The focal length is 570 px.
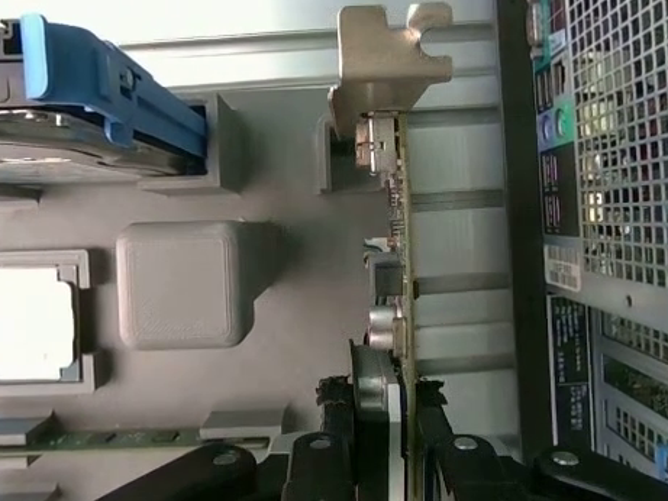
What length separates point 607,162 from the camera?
0.192 meters

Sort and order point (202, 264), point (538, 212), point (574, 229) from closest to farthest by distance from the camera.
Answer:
1. point (202, 264)
2. point (574, 229)
3. point (538, 212)

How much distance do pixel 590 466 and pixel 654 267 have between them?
0.089 meters

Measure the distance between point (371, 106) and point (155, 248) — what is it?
6.2 cm

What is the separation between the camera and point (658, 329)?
0.544 ft

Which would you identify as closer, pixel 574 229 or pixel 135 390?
pixel 574 229

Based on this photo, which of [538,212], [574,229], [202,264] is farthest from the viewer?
[538,212]

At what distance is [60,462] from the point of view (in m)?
0.272

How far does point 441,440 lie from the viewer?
4.37 inches

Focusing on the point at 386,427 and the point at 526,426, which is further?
the point at 526,426

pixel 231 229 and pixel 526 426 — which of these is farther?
pixel 526 426

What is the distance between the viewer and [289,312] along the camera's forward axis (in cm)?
26.9

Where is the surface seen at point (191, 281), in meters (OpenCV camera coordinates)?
(-0.031, 0.007, 0.128)

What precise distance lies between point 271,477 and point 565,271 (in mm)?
169

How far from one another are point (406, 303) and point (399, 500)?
0.153 feet

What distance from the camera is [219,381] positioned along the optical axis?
0.889 ft

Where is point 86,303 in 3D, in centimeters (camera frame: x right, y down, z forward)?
(-11.5, 2.4, 26.7)

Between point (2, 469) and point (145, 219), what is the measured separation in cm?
13.7

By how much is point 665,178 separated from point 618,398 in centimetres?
11.9

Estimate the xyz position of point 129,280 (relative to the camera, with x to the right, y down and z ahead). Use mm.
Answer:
(-46, 7, 129)

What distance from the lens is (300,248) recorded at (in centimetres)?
26.8

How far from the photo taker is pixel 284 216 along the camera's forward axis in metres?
0.267

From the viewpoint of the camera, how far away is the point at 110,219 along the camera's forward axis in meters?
0.267
